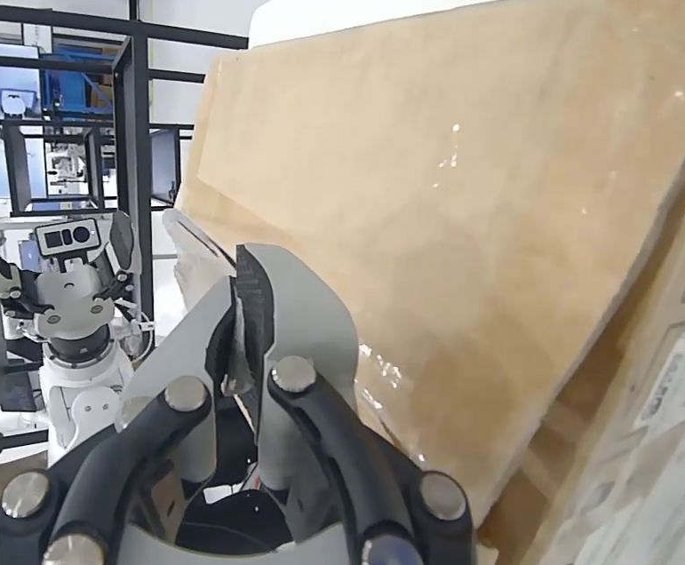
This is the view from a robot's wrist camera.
What is the distance between the camera and the spot at pixel (x=495, y=102)?
A) 22.1 centimetres
B) 39.2 centimetres
C) 12.5 centimetres
Answer: C
What is the distance between the camera and the spot at pixel (x=536, y=299)?
A) 8.0 centimetres
B) 11.7 centimetres
Answer: B
What is the distance between the camera and the spot at pixel (x=505, y=32)?
A) 24.1 centimetres
B) 17.1 centimetres
C) 34.1 centimetres
D) 12.1 centimetres
Answer: D
What is the distance between the camera and the spot at pixel (x=600, y=186)?
A) 3.1 centimetres
B) 5.6 centimetres
C) 1.6 centimetres
D) 10.5 centimetres
Answer: D
What is the distance between the camera and the spot at pixel (x=426, y=208)?
A) 2.1 centimetres
B) 14.4 centimetres
C) 7.5 centimetres
D) 3.9 centimetres
Answer: B
